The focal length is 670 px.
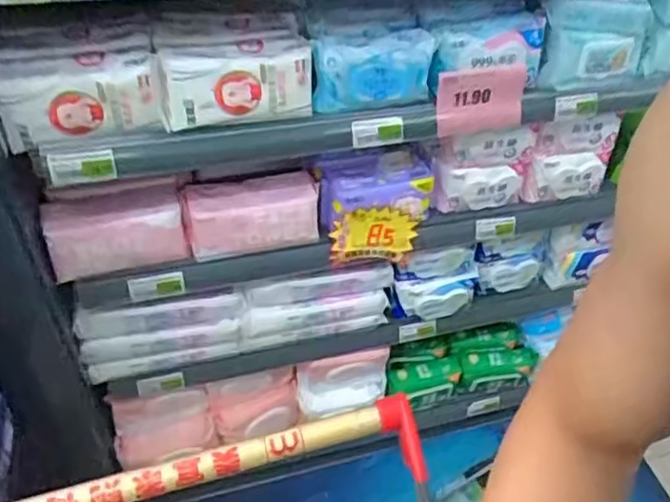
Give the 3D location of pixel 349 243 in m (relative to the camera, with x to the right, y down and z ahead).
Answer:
(0.025, -0.013, 1.126)

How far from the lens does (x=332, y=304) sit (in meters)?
1.218

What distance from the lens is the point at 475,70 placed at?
97.5 cm

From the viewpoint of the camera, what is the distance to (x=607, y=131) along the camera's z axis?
3.702ft

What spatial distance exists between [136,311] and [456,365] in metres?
0.665

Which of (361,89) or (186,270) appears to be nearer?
(361,89)

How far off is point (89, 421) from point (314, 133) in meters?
0.653

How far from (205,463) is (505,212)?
76.2 cm

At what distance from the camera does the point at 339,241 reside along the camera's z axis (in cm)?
112.3

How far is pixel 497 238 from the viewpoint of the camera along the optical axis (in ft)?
4.018

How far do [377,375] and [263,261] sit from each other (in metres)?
0.393

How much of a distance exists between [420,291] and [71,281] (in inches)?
23.29

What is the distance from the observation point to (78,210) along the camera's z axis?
1.039 metres

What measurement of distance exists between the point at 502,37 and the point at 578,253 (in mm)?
516

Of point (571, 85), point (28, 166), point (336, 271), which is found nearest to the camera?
point (28, 166)

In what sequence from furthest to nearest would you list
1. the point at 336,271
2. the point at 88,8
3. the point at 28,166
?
the point at 336,271, the point at 28,166, the point at 88,8

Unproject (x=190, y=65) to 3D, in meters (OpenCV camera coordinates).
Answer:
(-0.184, -0.238, 0.881)

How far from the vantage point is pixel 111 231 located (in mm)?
1011

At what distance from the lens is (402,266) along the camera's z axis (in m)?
1.190

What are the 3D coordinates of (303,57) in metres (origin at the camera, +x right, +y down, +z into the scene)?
(-0.043, -0.270, 0.946)

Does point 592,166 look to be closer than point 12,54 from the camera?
No

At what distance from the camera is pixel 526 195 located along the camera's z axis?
117.5 cm

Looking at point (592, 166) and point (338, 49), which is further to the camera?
point (592, 166)
